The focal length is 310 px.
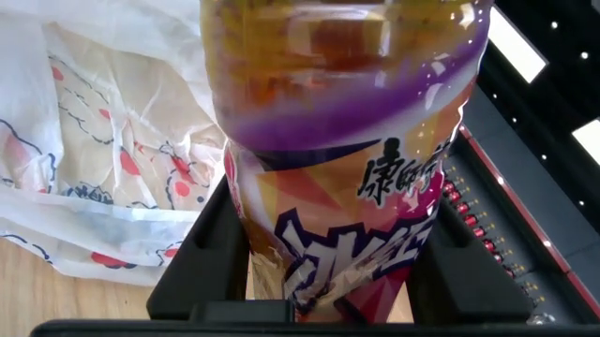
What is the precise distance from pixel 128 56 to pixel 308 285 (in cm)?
34.8

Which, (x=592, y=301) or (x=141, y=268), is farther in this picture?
(x=592, y=301)

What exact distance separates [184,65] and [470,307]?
1.291 feet

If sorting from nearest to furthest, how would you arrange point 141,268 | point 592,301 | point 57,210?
point 57,210
point 141,268
point 592,301

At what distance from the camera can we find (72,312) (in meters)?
0.17

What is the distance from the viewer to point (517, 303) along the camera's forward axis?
2.53 inches

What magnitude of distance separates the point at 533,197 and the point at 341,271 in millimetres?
2627

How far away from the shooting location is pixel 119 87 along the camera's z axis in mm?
314

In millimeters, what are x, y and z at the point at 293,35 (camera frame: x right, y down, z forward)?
(-1, -23, 53)

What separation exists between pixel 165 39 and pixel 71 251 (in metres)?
0.26

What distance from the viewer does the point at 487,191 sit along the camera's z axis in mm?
1964

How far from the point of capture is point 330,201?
0.07m

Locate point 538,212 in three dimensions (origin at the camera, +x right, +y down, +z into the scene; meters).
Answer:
(1.642, 0.310, 2.066)

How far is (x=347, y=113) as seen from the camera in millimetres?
56

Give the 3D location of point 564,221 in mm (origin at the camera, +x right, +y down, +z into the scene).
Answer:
(1769, 357, 2006)

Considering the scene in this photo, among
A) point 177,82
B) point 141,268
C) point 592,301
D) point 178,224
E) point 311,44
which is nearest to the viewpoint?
point 311,44

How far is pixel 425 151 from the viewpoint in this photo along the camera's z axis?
0.06 metres

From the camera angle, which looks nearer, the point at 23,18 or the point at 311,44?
the point at 311,44

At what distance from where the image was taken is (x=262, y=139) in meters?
0.06

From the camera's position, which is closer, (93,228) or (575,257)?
(93,228)

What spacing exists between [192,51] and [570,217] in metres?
2.58

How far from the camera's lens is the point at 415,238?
0.08 m

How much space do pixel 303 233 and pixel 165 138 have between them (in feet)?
1.02
